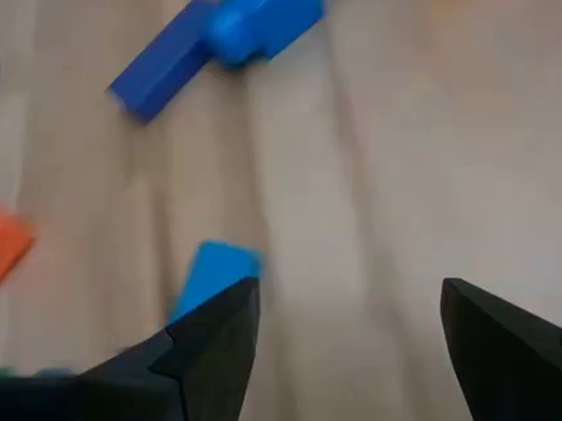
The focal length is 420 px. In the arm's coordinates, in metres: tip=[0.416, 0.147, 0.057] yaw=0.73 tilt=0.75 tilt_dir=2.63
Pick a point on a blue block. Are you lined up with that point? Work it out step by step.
Blue block: at (176, 54)
Where the gripper would land if lowered vertically: (383, 317)
Offset right in the picture ≈ -0.095 m
Offset up in the picture ≈ 0.131 m
Picture right, in the arm's axes = (cos(yaw), sin(yaw)) = (cos(0.73), sin(0.73)) = (0.745, 0.667)
Picture up, in the arm's axes = (-sin(yaw), cos(yaw)) = (-0.667, 0.745)
Move = offset right × picture right + offset up × picture up = -0.095 × (0.745, 0.667) + 0.131 × (-0.667, 0.745) = (-0.158, 0.034) m
Target = tip + move = (0.416, 0.147) + (-0.158, 0.034) = (0.258, 0.181) m
Distance to move = √((-0.158)² + 0.034²) = 0.162 m
Lined up (within 0.02 m)? 0.162 ≥ 0.02, so no
